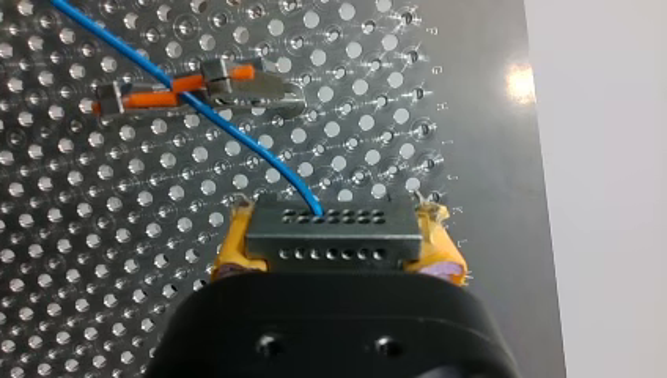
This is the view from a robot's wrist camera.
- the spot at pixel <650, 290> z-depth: 32.1cm
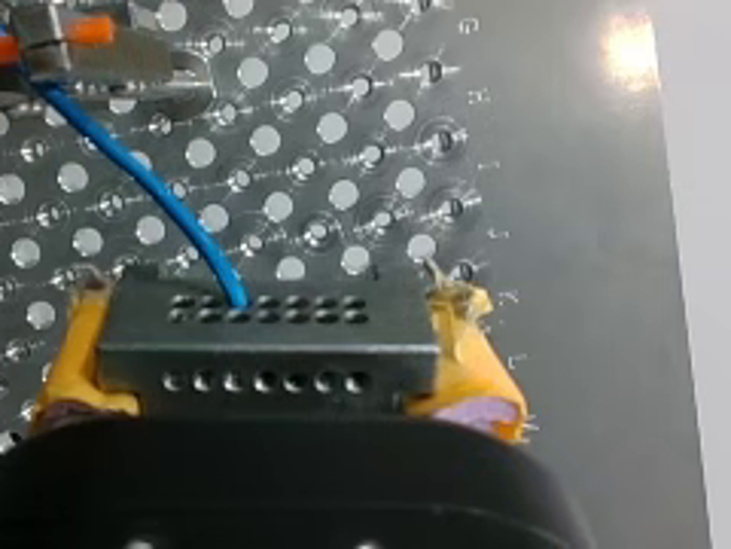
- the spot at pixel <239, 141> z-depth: 29.8cm
